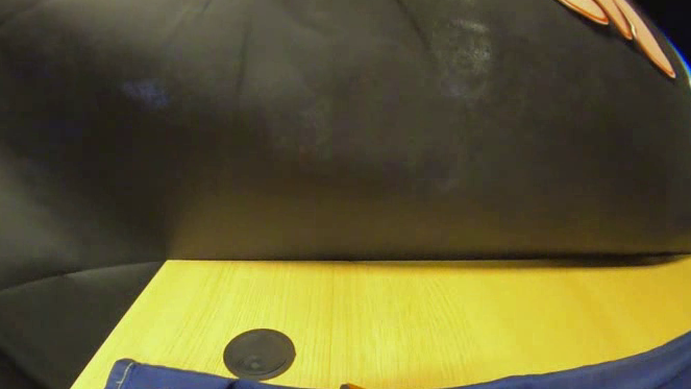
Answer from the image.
- The surface at (440, 386) — depth (m)?
- 0.181 metres
- Nearer to camera: the surface at (402, 217), or the surface at (301, 73)?
- the surface at (301, 73)
- Need depth of the pale wooden table at (416, 306) from the camera. Use m.
- 0.252 metres
- Could you tell me how far apart the surface at (301, 73) and the pale wooden table at (416, 306) really are (m)?
- 0.216 metres
- Between the surface at (45, 305) and the surface at (402, 217), what's the distance (m)?
- 0.400 metres
- Let me know the depth of the surface at (48, 304). Use m.
- 0.245 metres
- How long would a straight line from the surface at (88, 313) to the surface at (48, 304) be (m)?
- 0.055 metres
- the camera and the surface at (45, 305) less than 0.1 metres apart? True or false?
- false
